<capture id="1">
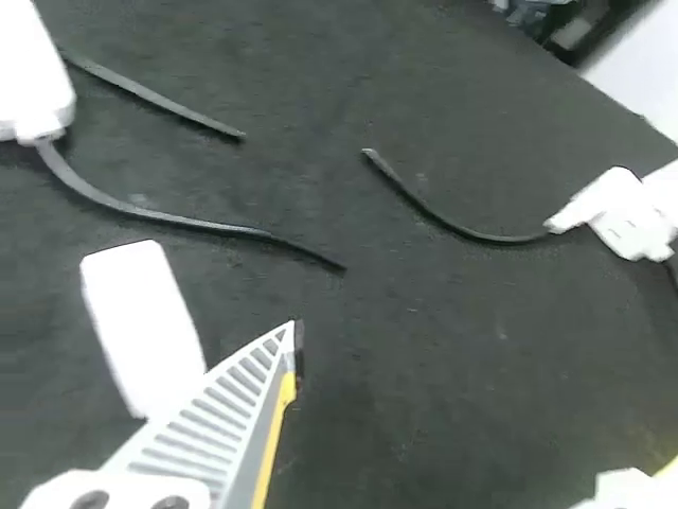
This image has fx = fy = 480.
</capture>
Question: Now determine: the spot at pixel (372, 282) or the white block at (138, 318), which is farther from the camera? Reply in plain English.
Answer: The spot at pixel (372, 282) is farther.

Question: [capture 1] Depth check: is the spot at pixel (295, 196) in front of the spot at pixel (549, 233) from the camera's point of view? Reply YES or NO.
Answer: YES.

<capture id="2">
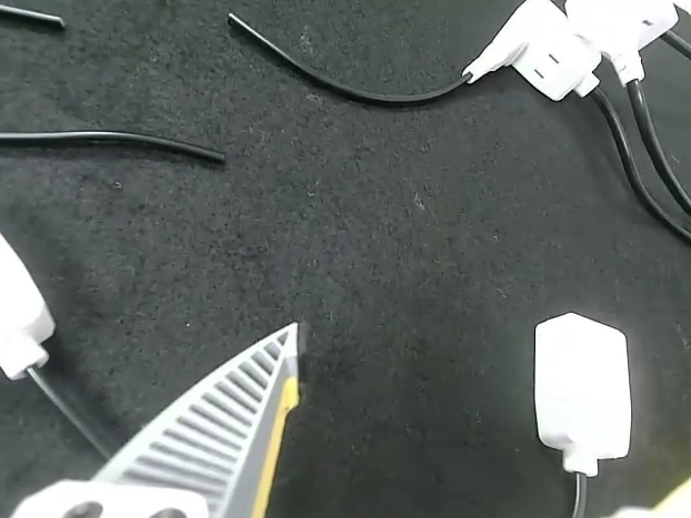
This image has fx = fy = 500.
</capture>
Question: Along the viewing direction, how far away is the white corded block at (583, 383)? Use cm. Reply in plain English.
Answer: It's 18.3 centimetres away.

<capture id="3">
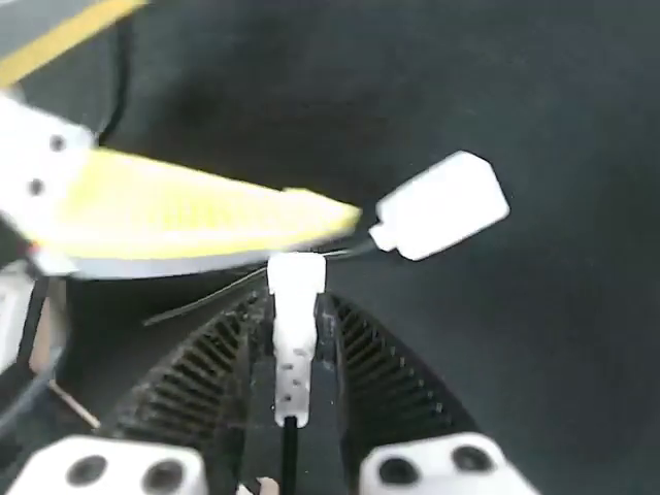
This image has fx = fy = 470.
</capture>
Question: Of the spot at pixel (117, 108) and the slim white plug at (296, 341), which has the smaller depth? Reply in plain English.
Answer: The slim white plug at (296, 341) is closer.

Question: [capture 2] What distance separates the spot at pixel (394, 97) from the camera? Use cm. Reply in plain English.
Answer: It's about 22.8 centimetres away.

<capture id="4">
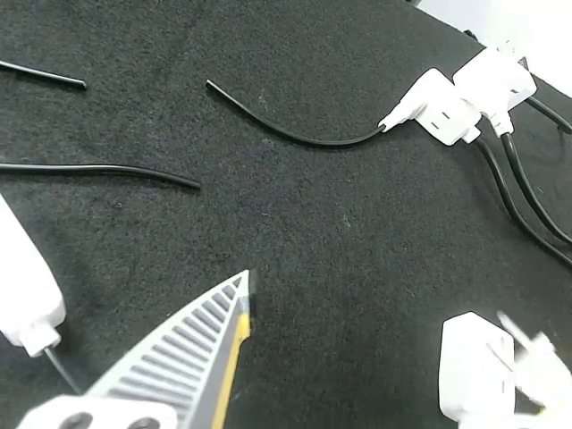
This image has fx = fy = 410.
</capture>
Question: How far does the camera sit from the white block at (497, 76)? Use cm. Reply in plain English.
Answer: The camera is 26.6 centimetres from the white block at (497, 76).

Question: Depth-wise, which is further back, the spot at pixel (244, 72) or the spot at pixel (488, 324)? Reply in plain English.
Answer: The spot at pixel (244, 72), by depth.

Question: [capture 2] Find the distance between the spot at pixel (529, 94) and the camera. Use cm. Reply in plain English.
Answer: Depth: 27.2 centimetres.

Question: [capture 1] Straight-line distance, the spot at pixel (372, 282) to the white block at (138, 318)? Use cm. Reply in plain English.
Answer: About 10.1 centimetres apart.

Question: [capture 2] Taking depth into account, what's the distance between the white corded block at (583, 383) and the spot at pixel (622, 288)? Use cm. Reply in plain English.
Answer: Just about 8.1 centimetres.

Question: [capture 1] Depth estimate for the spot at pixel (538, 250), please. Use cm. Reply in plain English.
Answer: Estimated at 26.1 centimetres.

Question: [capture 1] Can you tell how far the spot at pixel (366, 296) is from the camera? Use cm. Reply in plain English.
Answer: About 20.5 centimetres from the camera.

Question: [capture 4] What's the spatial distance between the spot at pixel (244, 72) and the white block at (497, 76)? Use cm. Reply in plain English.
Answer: Around 16.5 centimetres, point to point.

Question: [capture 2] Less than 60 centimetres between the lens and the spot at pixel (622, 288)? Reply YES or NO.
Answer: YES.

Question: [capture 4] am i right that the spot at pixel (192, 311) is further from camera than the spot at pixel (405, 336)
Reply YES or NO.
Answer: NO.

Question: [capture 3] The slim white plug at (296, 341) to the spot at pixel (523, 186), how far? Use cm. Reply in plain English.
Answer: approx 15.1 centimetres

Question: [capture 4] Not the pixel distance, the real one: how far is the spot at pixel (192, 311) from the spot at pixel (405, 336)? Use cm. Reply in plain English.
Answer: ~13.9 centimetres

